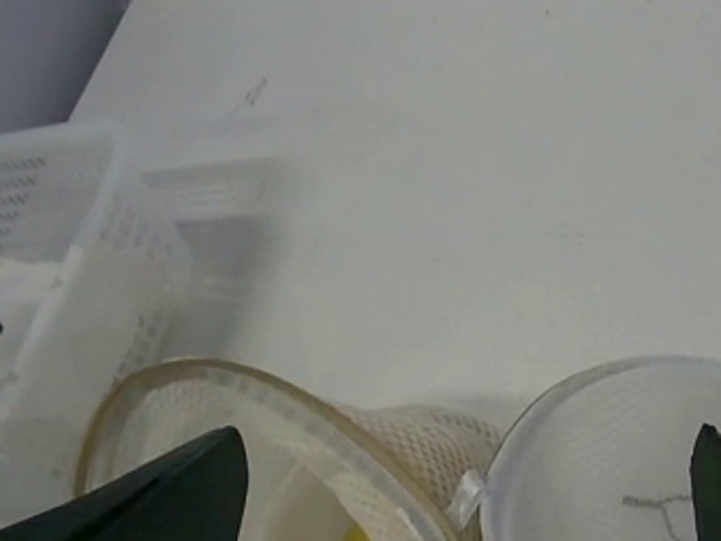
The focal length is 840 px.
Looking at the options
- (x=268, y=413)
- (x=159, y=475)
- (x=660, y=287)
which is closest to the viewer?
(x=159, y=475)

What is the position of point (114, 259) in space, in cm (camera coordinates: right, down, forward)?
(-14.1, -0.5, 51.8)

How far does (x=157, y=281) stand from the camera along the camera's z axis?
56.3 centimetres

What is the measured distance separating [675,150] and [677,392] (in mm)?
152

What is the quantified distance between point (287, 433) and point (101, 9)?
0.725 metres

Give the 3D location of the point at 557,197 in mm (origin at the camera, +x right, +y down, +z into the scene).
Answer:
(107, -40, 452)

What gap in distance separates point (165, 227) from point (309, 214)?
0.091 meters

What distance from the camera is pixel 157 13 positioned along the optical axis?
2.787 ft

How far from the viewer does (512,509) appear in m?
0.289

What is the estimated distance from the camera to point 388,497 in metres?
0.300

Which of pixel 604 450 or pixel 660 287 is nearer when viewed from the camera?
pixel 604 450

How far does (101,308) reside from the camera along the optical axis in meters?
0.512

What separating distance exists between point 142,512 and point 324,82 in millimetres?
551

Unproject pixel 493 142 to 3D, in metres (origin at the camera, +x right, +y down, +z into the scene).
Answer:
(0.079, -0.076, 0.503)

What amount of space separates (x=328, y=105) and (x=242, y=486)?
49.2cm

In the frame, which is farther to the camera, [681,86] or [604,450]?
[681,86]

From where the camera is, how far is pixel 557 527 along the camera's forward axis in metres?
0.287

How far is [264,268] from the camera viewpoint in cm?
56.5

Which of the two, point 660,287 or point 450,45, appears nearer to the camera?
point 660,287

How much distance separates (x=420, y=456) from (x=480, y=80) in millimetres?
294

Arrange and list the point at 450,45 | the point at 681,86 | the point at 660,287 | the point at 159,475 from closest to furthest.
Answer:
1. the point at 159,475
2. the point at 660,287
3. the point at 681,86
4. the point at 450,45

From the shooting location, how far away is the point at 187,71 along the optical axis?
758mm

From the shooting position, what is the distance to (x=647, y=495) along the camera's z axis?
301 mm
